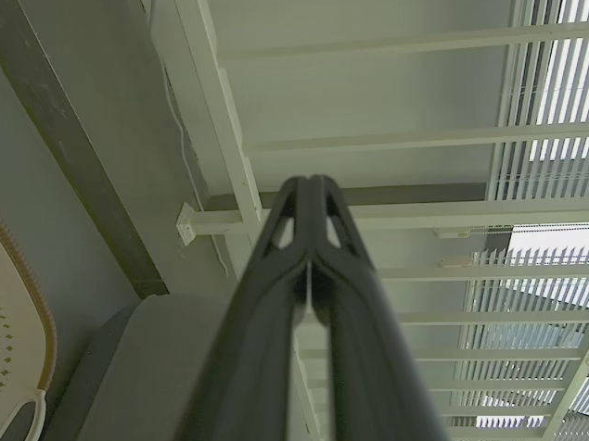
Operator: Where in the image can you see the basket? If something is missing from the image, reply "NOT_FOUND".
Robot: [6, 346]
